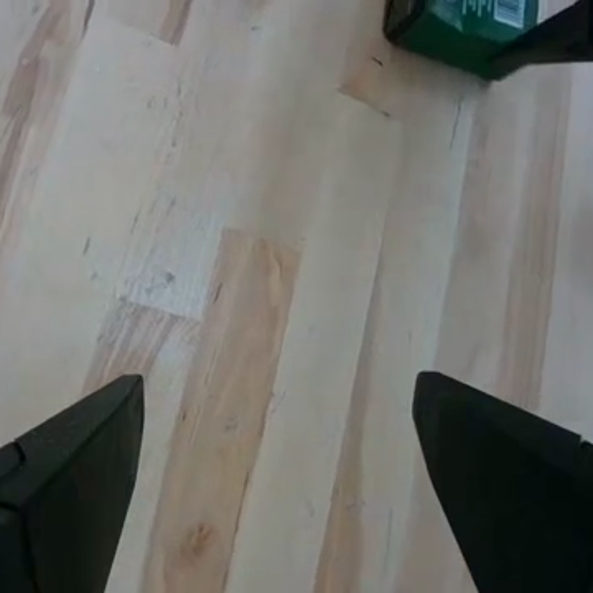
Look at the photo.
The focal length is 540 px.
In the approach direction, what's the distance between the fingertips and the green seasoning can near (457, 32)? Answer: 22.3 centimetres.
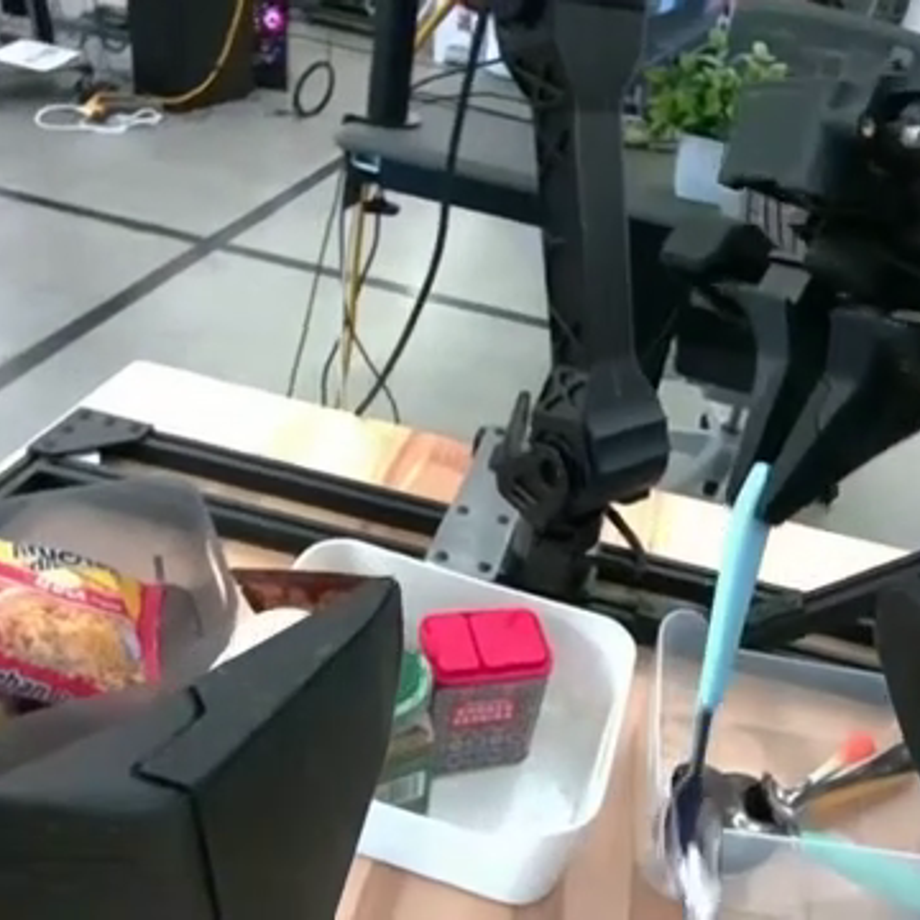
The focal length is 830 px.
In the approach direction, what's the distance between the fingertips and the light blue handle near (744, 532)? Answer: 16.8 centimetres.
